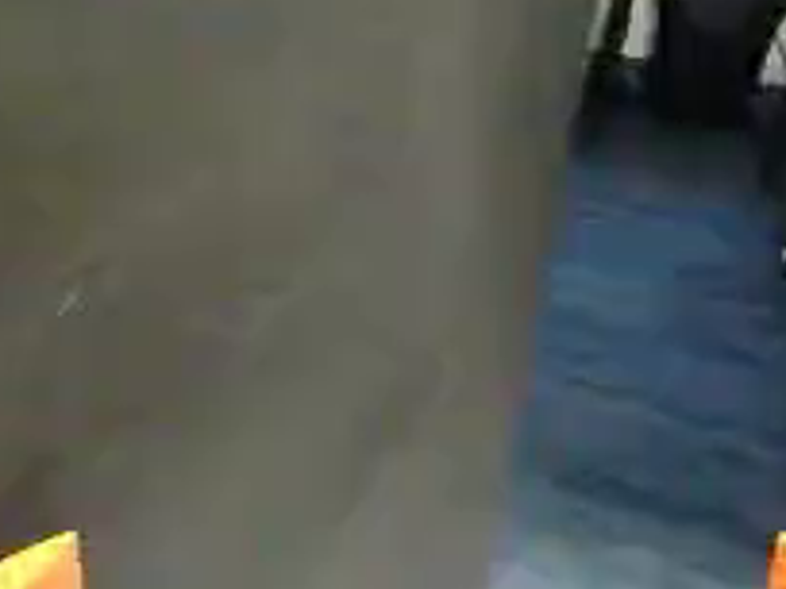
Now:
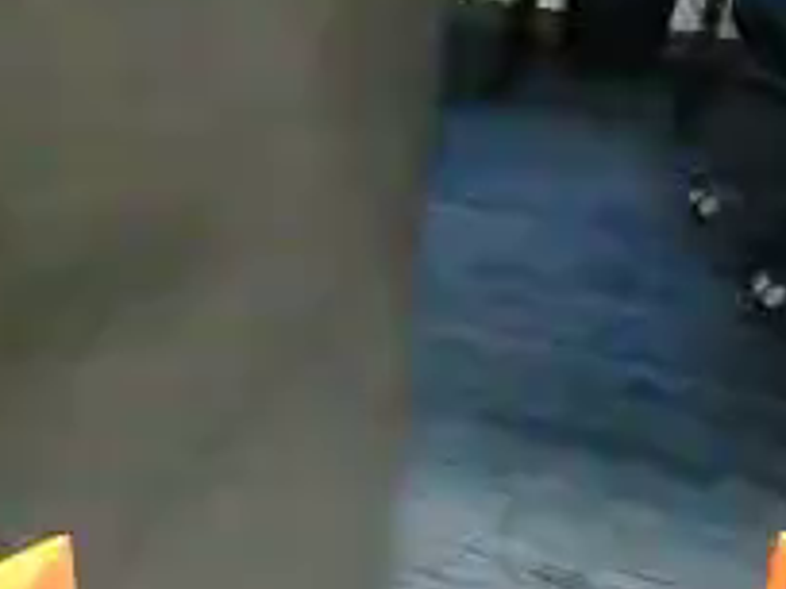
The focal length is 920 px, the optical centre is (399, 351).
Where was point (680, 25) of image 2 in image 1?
[770, 78]
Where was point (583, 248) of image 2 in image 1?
[669, 305]
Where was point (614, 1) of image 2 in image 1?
[700, 53]
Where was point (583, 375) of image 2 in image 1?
[669, 439]
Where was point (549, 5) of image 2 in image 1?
[633, 54]
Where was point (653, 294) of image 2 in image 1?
[742, 356]
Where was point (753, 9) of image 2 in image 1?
out of view
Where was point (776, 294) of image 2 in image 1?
out of view
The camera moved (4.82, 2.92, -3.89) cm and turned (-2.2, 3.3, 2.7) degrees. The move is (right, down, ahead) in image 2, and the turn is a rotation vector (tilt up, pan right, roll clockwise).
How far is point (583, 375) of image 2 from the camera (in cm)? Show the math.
Same point in image 1: (669, 439)
Lens distortion: small
Corrected for the turn = (669, 439) rotated by (2.2, -3.3, -2.7) degrees = (615, 391)
Shift in x = 615 − 583 = 32 px
Pixels from centre = 615 − 399 = 216 px
Depth = (focal length × move right − pixels from centre × move ahead) ÷ shift = (920 × 4.82 − 216 × (-3.89)) ÷ 32 = (4434.4 − (-840.24)) ÷ 32 = 5274.64 ÷ 32 = 164.8 cm
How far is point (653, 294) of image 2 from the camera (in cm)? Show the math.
Same point in image 1: (742, 356)
Lens distortion: small
Corrected for the turn = (742, 356) rotated by (2.2, -3.3, -2.7) degrees = (682, 306)
Shift in x = 682 − 653 = 29 px
Pixels from centre = 682 − 399 = 283 px
Depth = (focal length × move right − pixels from centre × move ahead) ÷ shift = (920 × 4.82 − 283 × (-3.89)) ÷ 29 = (4434.4 − (-1100.87)) ÷ 29 = 5535.27 ÷ 29 = 190.9 cm
